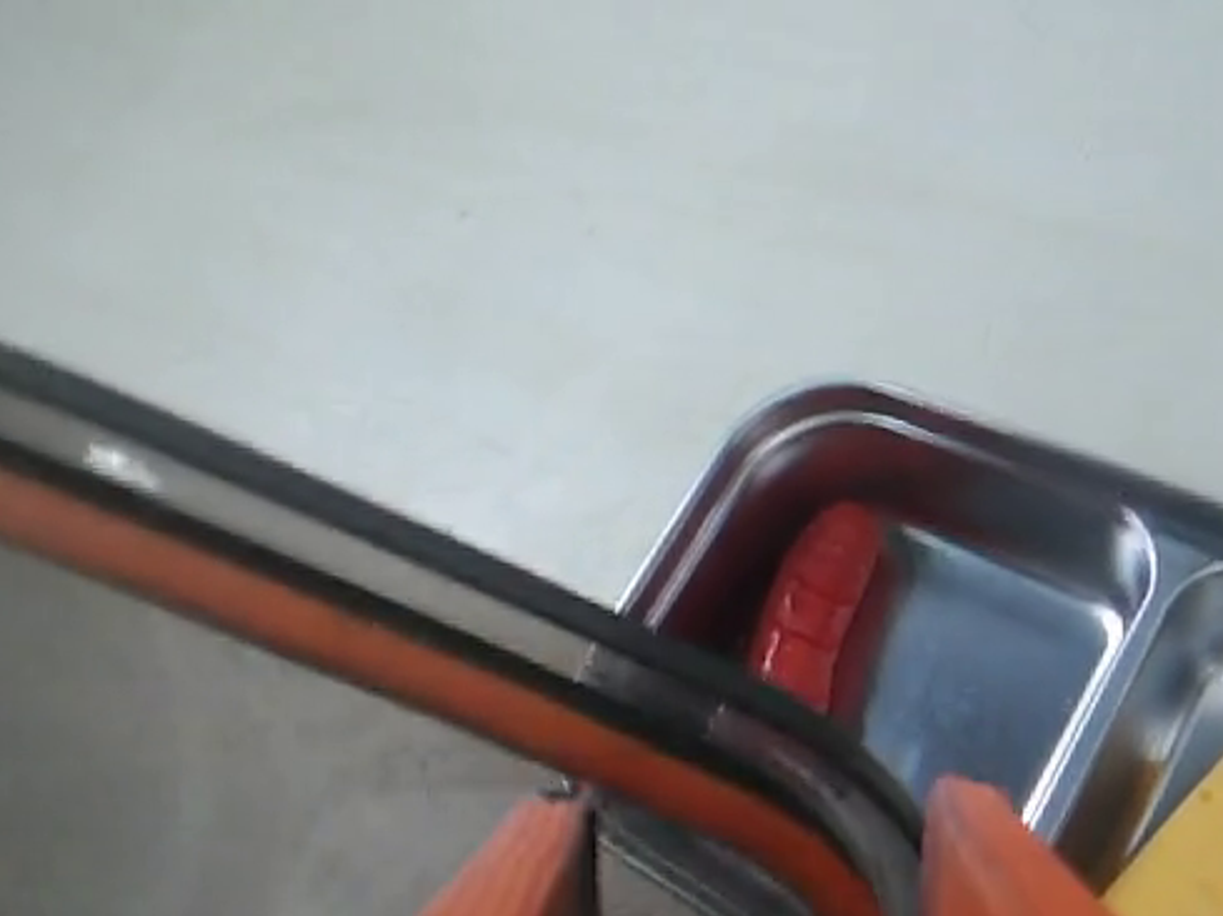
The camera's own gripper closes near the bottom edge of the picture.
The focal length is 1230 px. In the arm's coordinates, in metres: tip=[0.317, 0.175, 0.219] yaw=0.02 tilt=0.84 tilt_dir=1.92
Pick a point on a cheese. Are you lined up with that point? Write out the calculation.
Cheese: pixel (1186, 894)
Going straight down, the gripper lands at: (763, 877)
Gap right in the picture: about 0.039 m
Gap up in the picture: about 0.029 m
Picture right, in the arm's axes = (cos(yaw), sin(yaw)) = (cos(0.02), sin(0.02)) = (1.000, 0.020)
Picture up, in the arm's axes = (-sin(yaw), cos(yaw)) = (-0.020, 1.000)
Move = gap right * picture right + gap up * picture up = 0.039 * (1.000, 0.020) + 0.029 * (-0.020, 1.000) = (0.038, 0.030) m
Goal = tip + move = (0.317, 0.175) + (0.038, 0.030) = (0.355, 0.205) m
Length of the move = sqrt(0.038^2 + 0.030^2) = 0.048 m
Lined up (within 0.02 m)? 0.048 >= 0.02, so no
